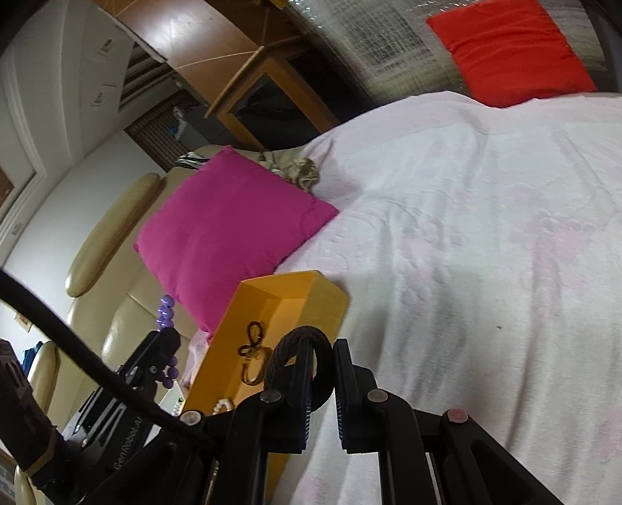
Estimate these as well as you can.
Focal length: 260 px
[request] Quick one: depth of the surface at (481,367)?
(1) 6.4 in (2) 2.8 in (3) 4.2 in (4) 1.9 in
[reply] 1
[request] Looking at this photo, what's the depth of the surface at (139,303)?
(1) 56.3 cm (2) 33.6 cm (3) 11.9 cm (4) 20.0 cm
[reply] 1
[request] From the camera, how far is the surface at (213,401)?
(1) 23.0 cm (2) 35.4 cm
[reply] 2
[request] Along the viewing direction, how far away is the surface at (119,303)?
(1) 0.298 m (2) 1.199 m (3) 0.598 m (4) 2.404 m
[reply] 3
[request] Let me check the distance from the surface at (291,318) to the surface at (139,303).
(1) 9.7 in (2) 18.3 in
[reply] 2
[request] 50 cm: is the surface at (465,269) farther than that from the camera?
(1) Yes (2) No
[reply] 2
